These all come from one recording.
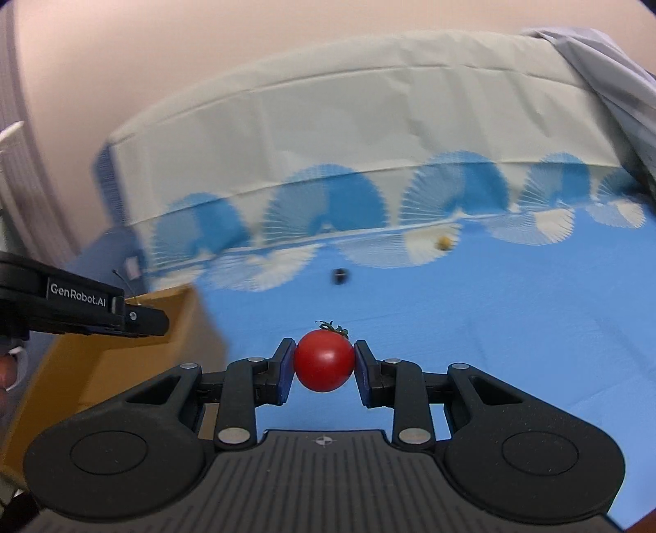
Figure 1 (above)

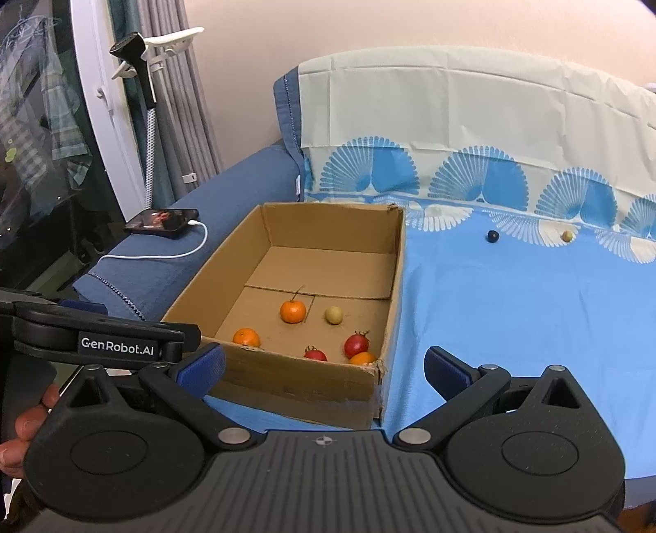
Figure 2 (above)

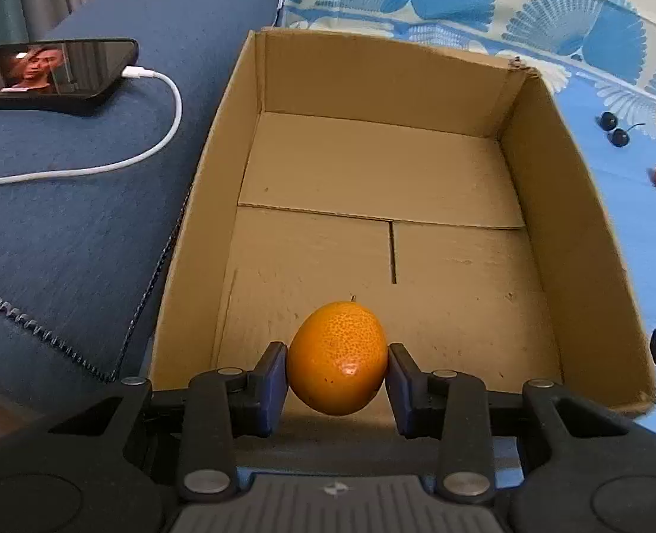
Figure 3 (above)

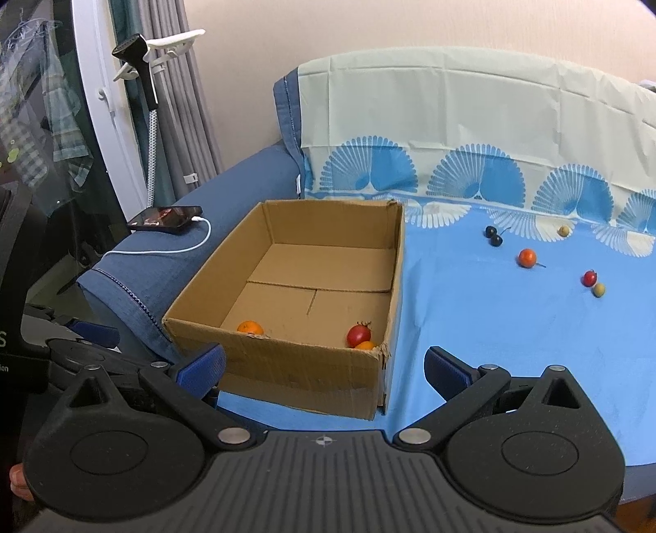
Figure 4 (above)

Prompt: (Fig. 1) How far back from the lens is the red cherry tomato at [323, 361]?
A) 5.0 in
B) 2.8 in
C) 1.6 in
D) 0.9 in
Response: A) 5.0 in

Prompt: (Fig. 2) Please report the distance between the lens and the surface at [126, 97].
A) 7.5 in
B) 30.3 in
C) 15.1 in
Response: B) 30.3 in

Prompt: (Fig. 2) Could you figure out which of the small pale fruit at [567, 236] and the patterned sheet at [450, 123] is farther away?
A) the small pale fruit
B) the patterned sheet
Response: B) the patterned sheet

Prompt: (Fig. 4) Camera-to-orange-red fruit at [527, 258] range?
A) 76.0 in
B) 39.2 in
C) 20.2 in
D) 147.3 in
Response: C) 20.2 in

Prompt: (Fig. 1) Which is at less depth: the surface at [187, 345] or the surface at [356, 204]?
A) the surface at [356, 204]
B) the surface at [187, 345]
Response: B) the surface at [187, 345]

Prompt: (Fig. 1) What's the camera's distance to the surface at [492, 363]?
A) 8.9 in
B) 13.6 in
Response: B) 13.6 in

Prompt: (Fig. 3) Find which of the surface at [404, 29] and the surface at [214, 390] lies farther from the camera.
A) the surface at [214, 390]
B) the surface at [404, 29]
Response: B) the surface at [404, 29]

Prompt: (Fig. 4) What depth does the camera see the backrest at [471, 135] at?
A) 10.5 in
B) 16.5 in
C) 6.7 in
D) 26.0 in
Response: D) 26.0 in

